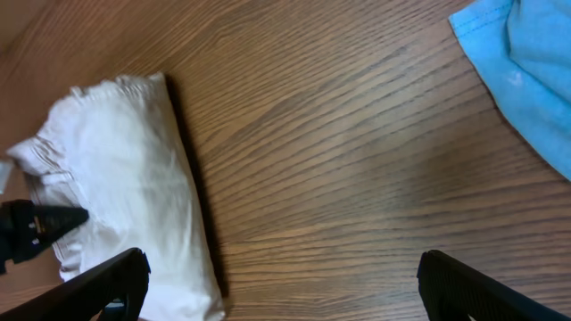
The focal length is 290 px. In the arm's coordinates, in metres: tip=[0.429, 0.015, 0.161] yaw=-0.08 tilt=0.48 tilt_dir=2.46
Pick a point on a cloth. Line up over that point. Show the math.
Cloth: pixel (512, 31)
Where the gripper would land: (362, 170)
Error right in the picture ≈ 0.091 m
Error up in the picture ≈ 0.101 m
Picture right, in the arm's axes = (cos(yaw), sin(yaw)) = (cos(-0.08), sin(-0.08)) = (0.997, -0.080)
Picture up, in the arm's axes = (-sin(yaw), cos(yaw)) = (0.080, 0.997)
Move = error right × picture right + error up × picture up = 0.091 × (0.997, -0.080) + 0.101 × (0.080, 0.997) = (0.099, 0.093) m
Goal = tip + move = (0.429, 0.015) + (0.099, 0.093) = (0.528, 0.108) m
Distance to move = √(0.099² + 0.093²) = 0.136 m
Lined up to begin with (within 0.02 m)? 0.136 ≥ 0.02, so no
